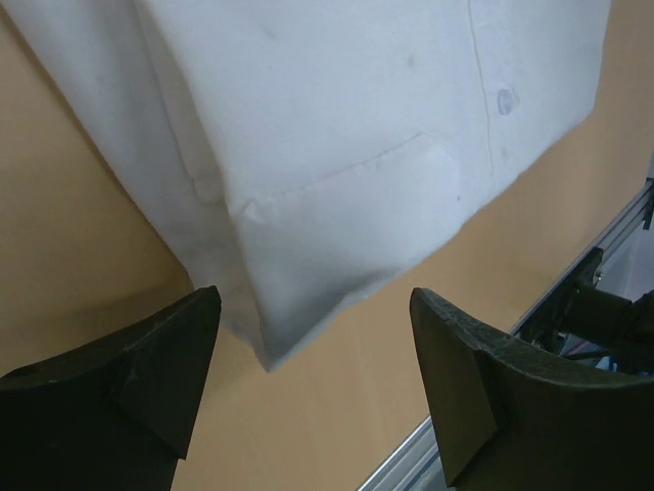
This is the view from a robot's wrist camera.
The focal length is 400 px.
Q: how far away is pixel <378, 433> from the camera in this shot
Answer in cm. Spell it out.
A: Twenty-eight centimetres.
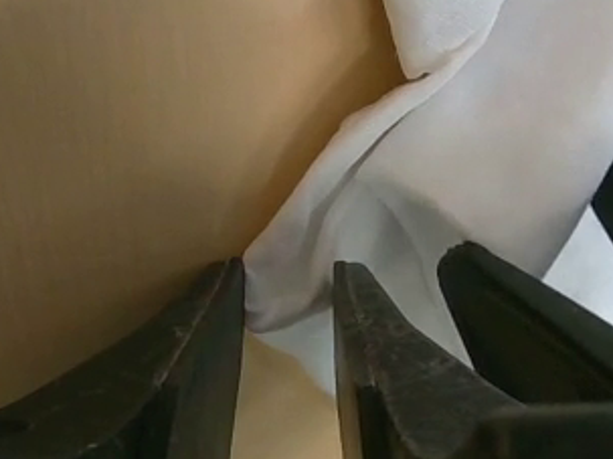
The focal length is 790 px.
Q: how far away is pixel <585, 13> from the camera in this shot
Answer in cm. Spell it out.
A: Fourteen centimetres.
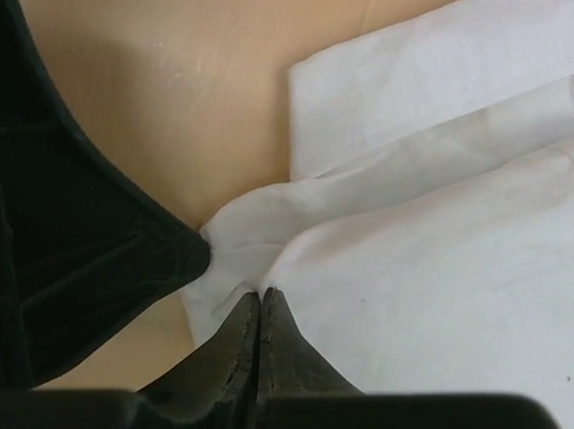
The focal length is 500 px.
Q: how far away is pixel <425, 127> from the camera in this shot
Answer in cm. Spell it out.
A: Seventeen centimetres.
